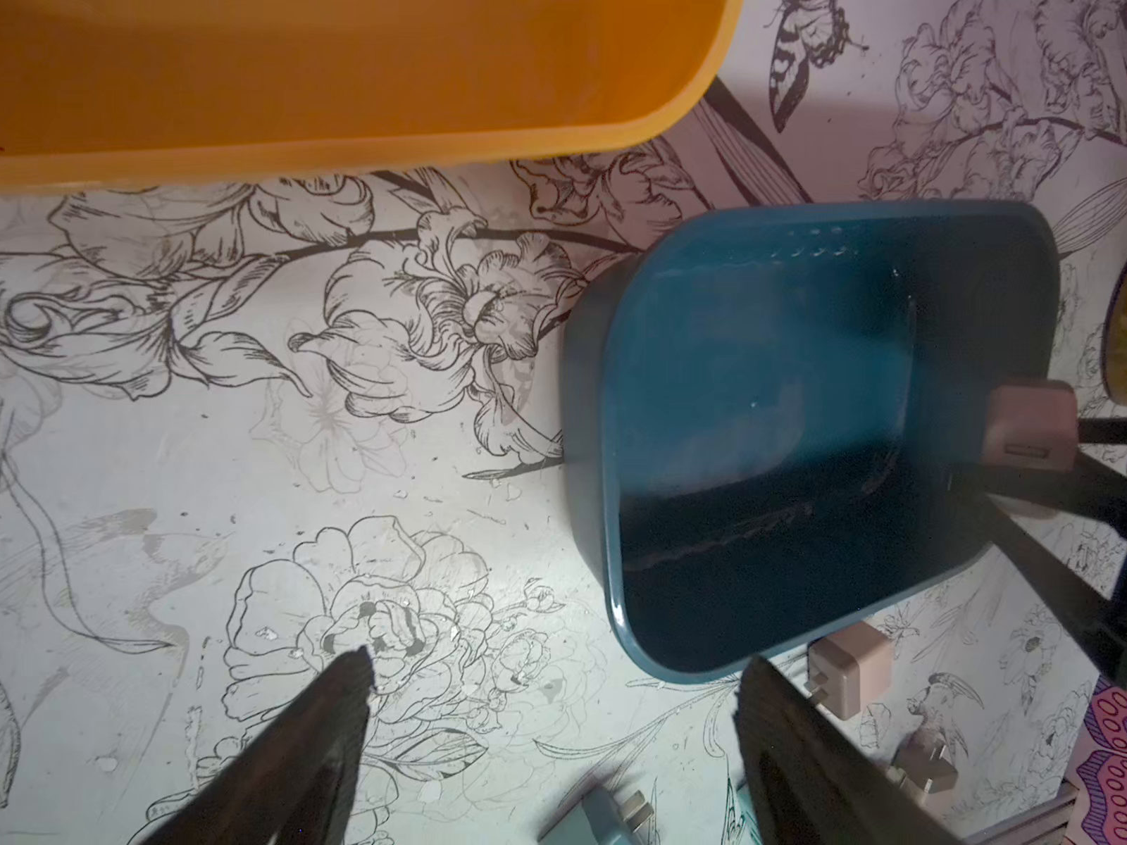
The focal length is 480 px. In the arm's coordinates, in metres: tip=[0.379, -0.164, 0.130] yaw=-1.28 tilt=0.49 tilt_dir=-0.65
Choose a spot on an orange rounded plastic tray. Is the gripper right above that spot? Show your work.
Orange rounded plastic tray: at (342, 108)
Where the gripper would land: (449, 491)
Offset right in the image ≈ -0.030 m
Offset up in the image ≈ 0.133 m
Image right, in the arm's axes = (cos(yaw), sin(yaw)) = (cos(-1.28), sin(-1.28)) = (0.287, -0.958)
Image up, in the arm's axes = (-sin(yaw), cos(yaw)) = (0.958, 0.287)
Move = offset right * image right + offset up * image up = -0.030 * (0.287, -0.958) + 0.133 * (0.958, 0.287) = (0.119, 0.067) m
New position = tip + move = (0.379, -0.164) + (0.119, 0.067) = (0.498, -0.097) m
Distance to move = sqrt(0.119^2 + 0.067^2) = 0.137 m
Lined up (within 0.02 m)? 0.137 >= 0.02, so no
